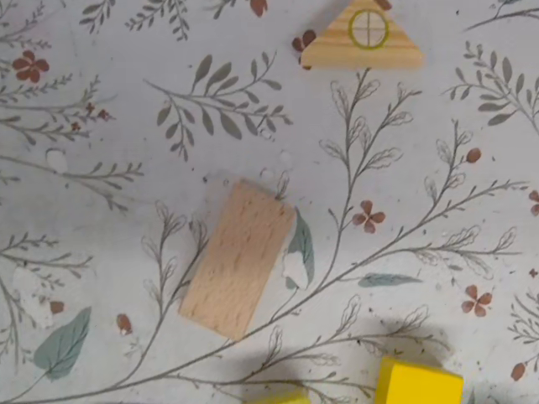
Q1. If the tan slab near (237, 260) stays put, which way does the tan triangle near (363, 32) go to reach it, right or left?
A1. left

Q2. Is the tan slab near (237, 260) too wide to go between the gripper's fingers at their full opening of 1.6 cm?
A2. yep

Q3. In the picture, does the path from the tan triangle near (363, 32) to the tan slab near (237, 260) go down or up?
A3. down

